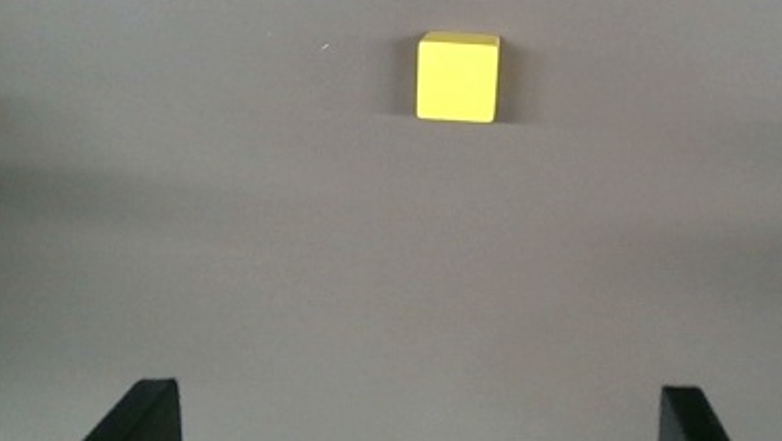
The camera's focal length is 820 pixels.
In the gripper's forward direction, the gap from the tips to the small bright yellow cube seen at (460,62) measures 35.7 cm.
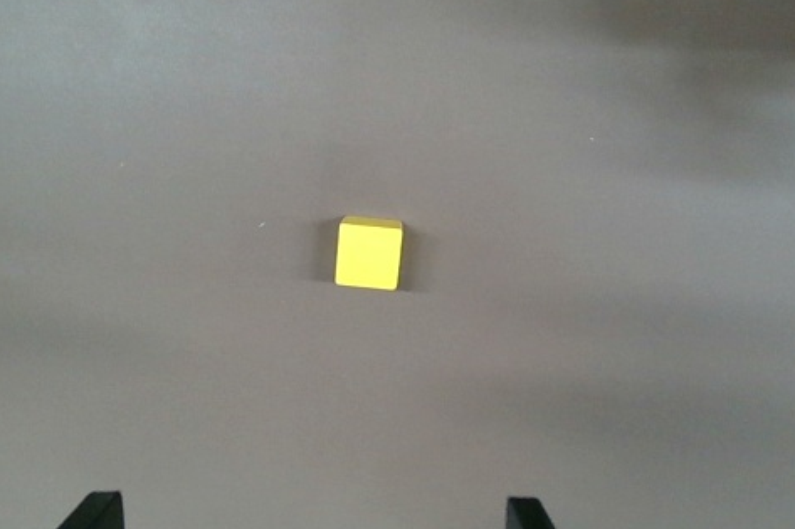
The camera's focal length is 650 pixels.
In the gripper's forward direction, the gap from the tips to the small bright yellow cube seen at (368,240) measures 35.6 cm.
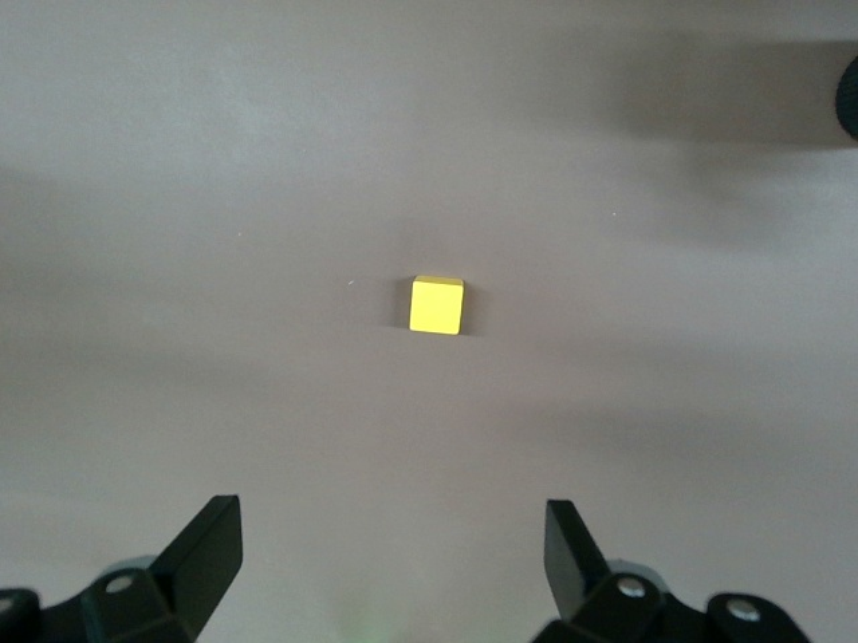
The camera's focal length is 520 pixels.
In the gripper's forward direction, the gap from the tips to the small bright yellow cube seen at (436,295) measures 35.6 cm.
